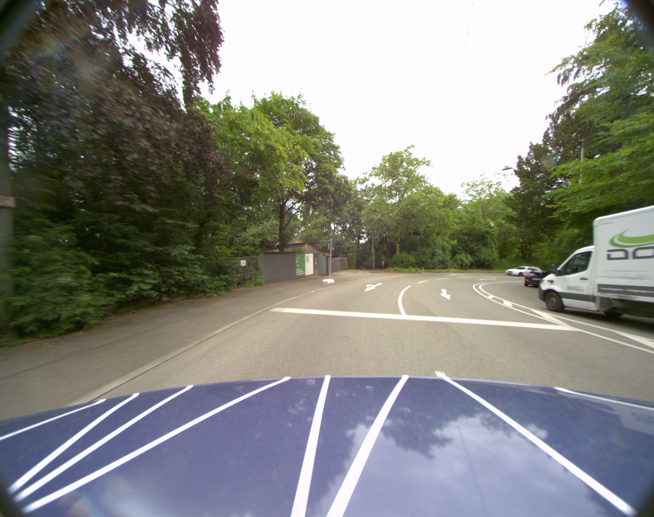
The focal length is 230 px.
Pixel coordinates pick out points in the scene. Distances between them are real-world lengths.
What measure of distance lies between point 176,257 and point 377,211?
1030 inches

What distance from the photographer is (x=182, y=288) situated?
7153 mm

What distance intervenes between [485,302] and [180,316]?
41.8 ft

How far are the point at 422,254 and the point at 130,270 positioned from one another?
31.7 meters

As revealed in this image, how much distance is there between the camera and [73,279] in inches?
180

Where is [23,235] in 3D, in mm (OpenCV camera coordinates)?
(-6246, -517, 4701)

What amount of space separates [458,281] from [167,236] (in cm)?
2481

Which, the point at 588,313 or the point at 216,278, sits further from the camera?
the point at 216,278

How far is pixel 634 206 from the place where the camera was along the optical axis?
9541 millimetres

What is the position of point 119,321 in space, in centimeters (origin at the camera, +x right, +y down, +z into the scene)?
(-530, 153, 585)

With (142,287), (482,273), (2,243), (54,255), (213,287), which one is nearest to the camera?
(2,243)

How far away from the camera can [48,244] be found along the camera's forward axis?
4394mm

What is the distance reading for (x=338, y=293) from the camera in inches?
483

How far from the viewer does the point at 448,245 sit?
1412 inches

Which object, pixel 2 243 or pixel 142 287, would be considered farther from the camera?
pixel 142 287

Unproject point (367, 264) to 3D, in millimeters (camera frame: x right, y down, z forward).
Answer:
(5703, 462, 33154)

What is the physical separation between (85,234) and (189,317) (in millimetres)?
2907

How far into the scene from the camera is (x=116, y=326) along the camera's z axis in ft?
17.7

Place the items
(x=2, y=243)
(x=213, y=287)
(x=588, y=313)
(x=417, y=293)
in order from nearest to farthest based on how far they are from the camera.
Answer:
(x=2, y=243) < (x=588, y=313) < (x=213, y=287) < (x=417, y=293)

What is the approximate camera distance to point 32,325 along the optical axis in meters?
3.98

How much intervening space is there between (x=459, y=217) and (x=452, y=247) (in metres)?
6.01

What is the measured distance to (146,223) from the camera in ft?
21.7

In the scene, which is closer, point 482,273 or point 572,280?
point 572,280
